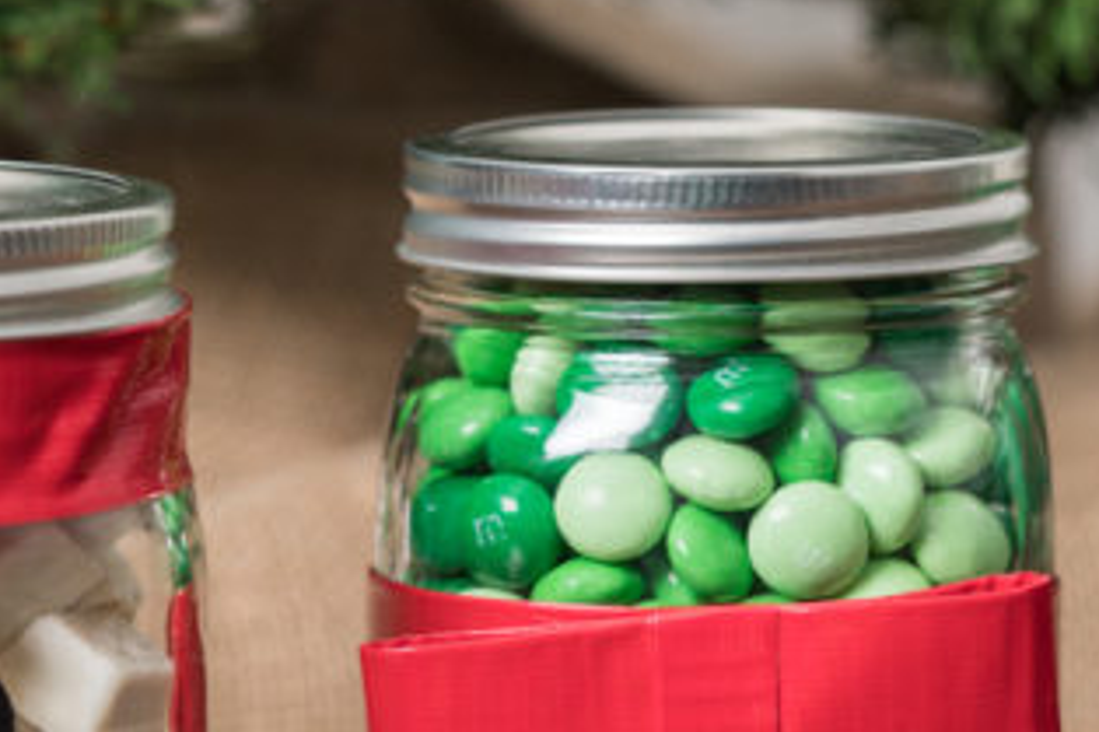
Along the viewing direction, how far away is the silver metal jar lid located at (715, 197)?
Answer:
713 millimeters.
From this vantage point, how far off is the glass mason jar located at (673, 730)?
Answer:
720 millimeters.
What is the distance between the camera and pixel (1009, 429)?
Answer:
749 millimeters.
If I'm looking through this camera, how far away is pixel (796, 302)?
Answer:
725 millimeters.
How far does pixel (477, 614) lie from the point of view of this shot?
Answer:
729 millimeters.
